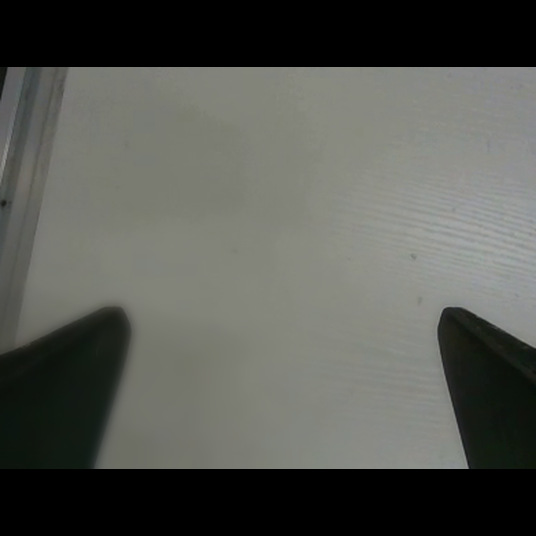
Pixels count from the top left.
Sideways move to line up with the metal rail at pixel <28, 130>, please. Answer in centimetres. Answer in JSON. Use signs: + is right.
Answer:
{"right_cm": -14.9}
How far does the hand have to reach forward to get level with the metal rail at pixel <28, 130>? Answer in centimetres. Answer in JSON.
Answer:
{"estimate_cm": 16.7}
